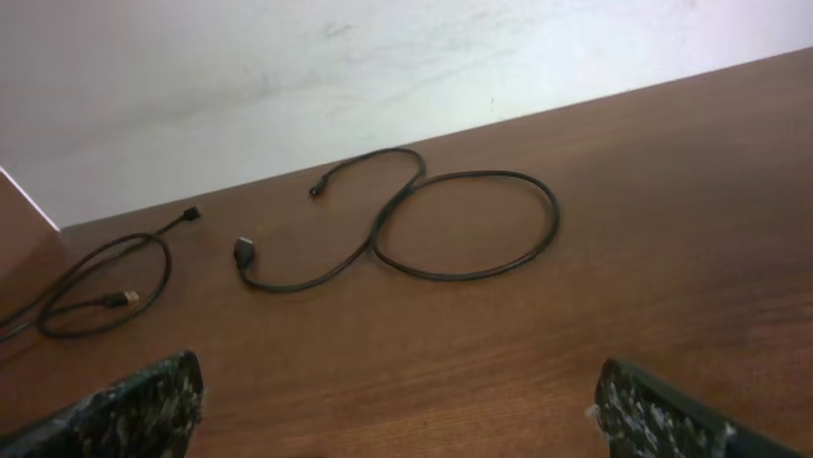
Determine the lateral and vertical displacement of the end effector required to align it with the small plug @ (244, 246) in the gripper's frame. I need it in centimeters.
Left by 17.7 cm, down by 14.0 cm
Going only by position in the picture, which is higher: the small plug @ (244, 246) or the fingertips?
The small plug @ (244, 246)
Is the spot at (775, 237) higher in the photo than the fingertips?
Yes
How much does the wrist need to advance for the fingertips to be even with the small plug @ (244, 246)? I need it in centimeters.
Roughly 32.2 cm
